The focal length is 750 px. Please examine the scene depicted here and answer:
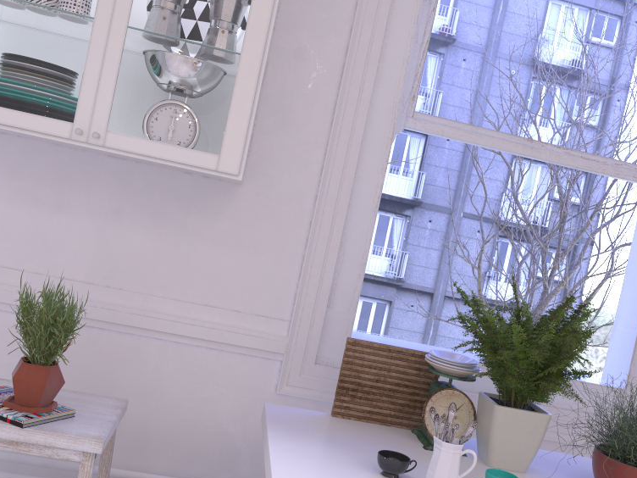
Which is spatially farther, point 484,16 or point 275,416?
point 484,16

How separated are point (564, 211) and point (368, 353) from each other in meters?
2.51

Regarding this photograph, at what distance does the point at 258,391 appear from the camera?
248 centimetres

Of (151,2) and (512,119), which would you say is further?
(512,119)

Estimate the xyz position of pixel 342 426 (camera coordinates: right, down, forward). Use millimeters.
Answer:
(68, 528, 2106)

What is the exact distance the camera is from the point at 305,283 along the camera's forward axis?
2474 mm

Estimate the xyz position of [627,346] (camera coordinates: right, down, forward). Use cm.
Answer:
(113, 39, 269)

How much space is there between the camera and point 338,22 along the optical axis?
8.06ft

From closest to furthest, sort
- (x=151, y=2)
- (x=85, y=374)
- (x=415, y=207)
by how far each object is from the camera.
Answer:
(x=151, y=2)
(x=85, y=374)
(x=415, y=207)

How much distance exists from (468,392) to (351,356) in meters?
0.60

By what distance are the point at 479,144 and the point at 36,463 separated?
70.9 inches

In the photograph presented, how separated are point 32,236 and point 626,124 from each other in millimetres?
2092

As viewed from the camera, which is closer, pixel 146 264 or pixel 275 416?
pixel 275 416

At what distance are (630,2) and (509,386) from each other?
158 centimetres

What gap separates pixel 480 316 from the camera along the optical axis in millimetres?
1934

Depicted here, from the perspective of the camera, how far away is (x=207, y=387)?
2.47m

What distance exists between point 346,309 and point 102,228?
832mm

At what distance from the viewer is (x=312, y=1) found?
2.44 m

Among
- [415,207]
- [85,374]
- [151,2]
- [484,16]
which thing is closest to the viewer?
[151,2]

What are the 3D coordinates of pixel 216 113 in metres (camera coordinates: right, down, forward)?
(-0.27, -0.34, 2.04)

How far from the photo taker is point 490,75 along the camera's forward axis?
266 centimetres

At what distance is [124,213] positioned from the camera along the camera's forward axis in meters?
2.42

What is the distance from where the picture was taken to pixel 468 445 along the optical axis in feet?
7.13
